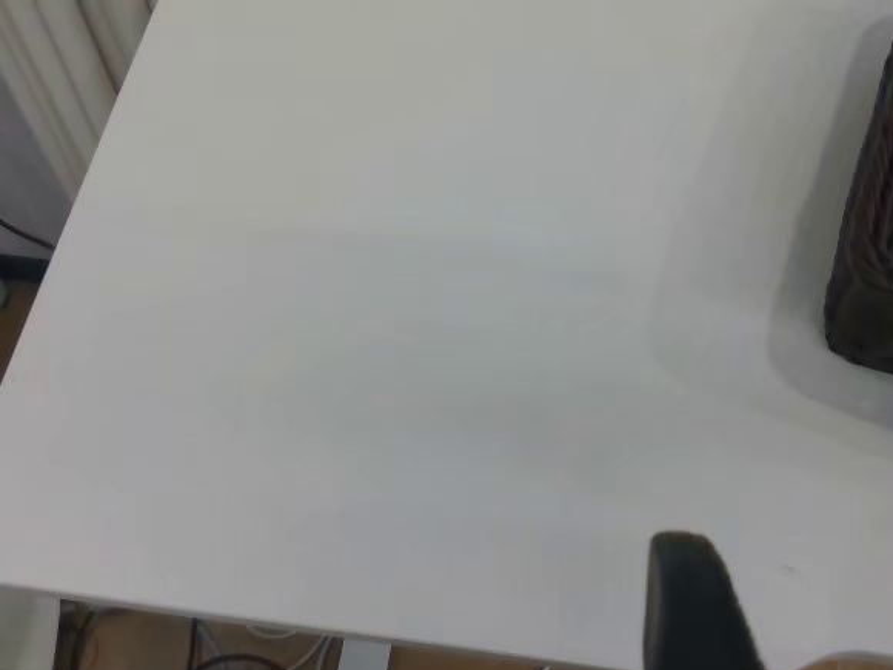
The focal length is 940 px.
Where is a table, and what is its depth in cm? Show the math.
Pixel: (387, 310)
Edge pixels: (22, 338), (821, 338)
Span in pixels = 821 - 22 = 799 px
Actual span ≈ 44.7 cm
Distance from the camera = focal length * actual span / span in pixels = 940 * 44.7 / 799 = 52.6 cm
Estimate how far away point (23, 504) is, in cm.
48.0
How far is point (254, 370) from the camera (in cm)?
51.9
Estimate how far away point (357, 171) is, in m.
0.58
